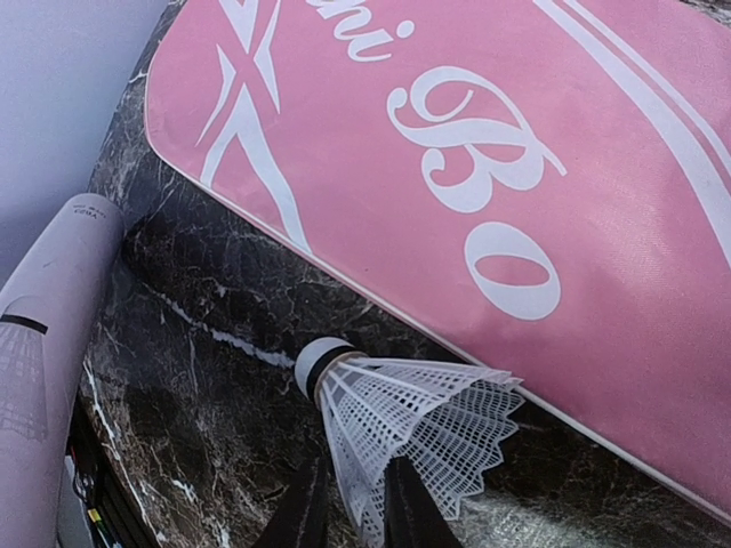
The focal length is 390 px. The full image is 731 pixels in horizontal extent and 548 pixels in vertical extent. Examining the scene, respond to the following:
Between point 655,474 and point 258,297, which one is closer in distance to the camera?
point 655,474

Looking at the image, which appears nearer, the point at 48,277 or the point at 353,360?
the point at 353,360

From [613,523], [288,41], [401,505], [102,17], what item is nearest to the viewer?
[401,505]

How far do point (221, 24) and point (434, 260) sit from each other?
0.266m

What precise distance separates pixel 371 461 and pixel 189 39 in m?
0.347

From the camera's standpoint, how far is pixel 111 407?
0.951 ft

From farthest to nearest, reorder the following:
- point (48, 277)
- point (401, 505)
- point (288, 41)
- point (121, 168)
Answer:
1. point (121, 168)
2. point (288, 41)
3. point (48, 277)
4. point (401, 505)

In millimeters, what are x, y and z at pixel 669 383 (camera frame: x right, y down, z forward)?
(90, 31, 84)

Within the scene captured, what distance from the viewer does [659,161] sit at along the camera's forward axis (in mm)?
88

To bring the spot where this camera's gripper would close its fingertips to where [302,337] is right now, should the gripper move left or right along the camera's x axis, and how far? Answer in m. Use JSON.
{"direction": "left", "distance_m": 0.024}

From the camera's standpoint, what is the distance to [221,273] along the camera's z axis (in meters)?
0.213

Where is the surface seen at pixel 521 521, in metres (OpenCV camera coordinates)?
(0.057, 0.084, 0.108)

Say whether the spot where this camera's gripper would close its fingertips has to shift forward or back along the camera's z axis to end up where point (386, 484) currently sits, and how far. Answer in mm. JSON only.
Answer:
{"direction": "back", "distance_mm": 17}

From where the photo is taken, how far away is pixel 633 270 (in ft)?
0.306

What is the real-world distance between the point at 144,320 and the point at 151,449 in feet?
0.318

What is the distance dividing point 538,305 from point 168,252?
0.237 m

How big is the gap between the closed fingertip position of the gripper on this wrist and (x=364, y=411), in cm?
1.7

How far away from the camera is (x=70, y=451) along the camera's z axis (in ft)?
1.084

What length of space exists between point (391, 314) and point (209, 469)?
0.149 metres

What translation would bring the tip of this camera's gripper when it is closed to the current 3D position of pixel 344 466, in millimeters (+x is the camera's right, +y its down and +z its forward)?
(-3, 1, 6)

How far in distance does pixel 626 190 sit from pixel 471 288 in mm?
59

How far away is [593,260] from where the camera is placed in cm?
10.1

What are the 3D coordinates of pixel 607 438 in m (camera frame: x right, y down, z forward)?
(0.074, 0.048, 0.092)

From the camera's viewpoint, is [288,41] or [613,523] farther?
[288,41]

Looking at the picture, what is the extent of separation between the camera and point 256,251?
0.650ft

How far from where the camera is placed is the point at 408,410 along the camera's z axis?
0.309 feet

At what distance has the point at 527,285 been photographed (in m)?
0.112
